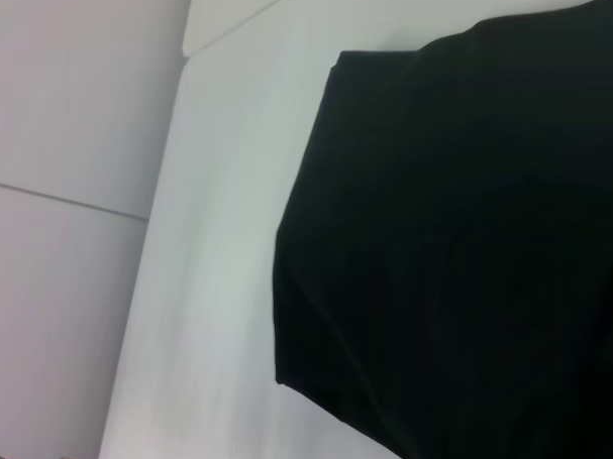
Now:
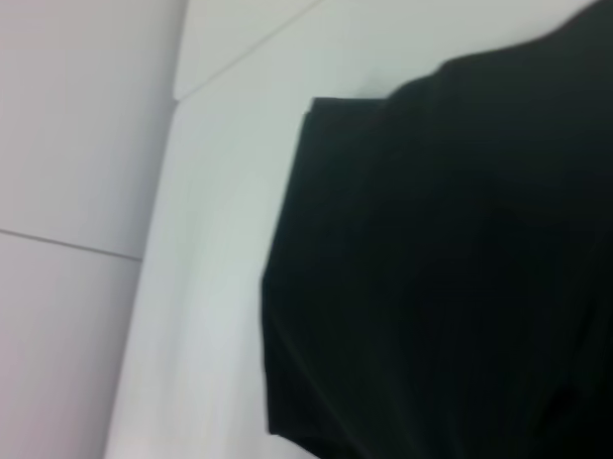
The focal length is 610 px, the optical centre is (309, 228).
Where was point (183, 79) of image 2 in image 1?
[192, 34]
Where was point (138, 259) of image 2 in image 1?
[145, 219]
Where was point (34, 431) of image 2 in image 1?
[38, 386]
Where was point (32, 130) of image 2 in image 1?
[37, 83]
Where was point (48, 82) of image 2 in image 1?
[54, 34]
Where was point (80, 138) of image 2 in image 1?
[85, 93]
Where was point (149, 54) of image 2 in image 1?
[157, 8]
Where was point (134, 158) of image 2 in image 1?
[140, 116]
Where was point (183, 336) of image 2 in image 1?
[191, 297]
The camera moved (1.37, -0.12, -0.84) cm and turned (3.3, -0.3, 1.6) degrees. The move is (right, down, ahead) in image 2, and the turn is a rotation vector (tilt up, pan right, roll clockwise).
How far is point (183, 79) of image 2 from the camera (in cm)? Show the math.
Same point in image 1: (192, 34)
Lens distortion: small
With the camera's turn undone = (192, 34) rotated by (-3.3, 0.3, -1.6) degrees = (192, 75)
Shift in x = 192 − 183 = 9 px, too small to triangulate
Depth by eye ≈ 79.9 cm
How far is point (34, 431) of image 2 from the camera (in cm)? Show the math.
Same point in image 1: (38, 386)
Lens distortion: small
With the camera's turn undone = (38, 386) rotated by (-3.3, 0.3, -1.6) degrees = (42, 431)
Shift in x = 42 − 34 = 8 px, too small to triangulate
Depth by eye ≈ 76.4 cm
